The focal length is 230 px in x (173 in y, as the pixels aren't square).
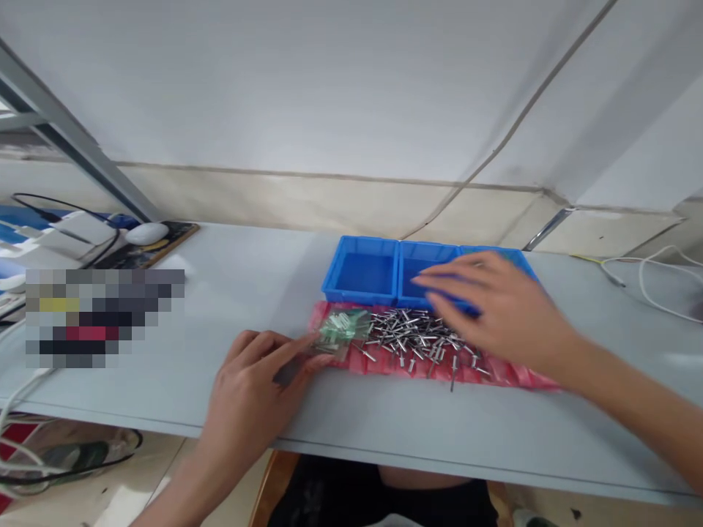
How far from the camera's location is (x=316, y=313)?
1.052ft

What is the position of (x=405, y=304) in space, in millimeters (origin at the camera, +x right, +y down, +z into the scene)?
(73, 73, 306)

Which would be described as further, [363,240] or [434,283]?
[363,240]

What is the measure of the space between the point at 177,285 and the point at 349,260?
27.7 cm

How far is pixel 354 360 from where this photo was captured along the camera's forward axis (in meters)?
0.259

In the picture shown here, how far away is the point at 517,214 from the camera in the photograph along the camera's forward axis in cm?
45.8

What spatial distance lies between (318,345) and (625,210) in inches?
21.35

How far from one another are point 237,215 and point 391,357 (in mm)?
534

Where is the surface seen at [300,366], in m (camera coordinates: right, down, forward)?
(-0.051, 0.139, 0.241)

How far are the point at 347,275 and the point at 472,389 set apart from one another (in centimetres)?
24.9

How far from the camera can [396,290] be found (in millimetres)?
299

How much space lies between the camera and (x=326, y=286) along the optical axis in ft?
1.024

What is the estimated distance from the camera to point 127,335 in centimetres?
34.8

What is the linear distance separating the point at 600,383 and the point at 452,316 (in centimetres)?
10.9

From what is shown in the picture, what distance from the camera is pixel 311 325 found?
300mm

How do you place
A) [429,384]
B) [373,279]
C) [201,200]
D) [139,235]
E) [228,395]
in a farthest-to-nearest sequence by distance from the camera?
[201,200] > [139,235] > [373,279] > [429,384] > [228,395]

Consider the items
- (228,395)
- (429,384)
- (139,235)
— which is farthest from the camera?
(139,235)

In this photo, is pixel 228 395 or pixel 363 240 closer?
pixel 228 395

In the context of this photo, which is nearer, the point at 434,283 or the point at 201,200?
the point at 434,283

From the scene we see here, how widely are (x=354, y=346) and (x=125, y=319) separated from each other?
1.081 feet

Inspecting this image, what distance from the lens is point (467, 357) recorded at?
0.259 meters

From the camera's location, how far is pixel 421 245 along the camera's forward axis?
0.381 meters

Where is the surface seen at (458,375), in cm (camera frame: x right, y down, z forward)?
(11.9, 16.3, 25.0)
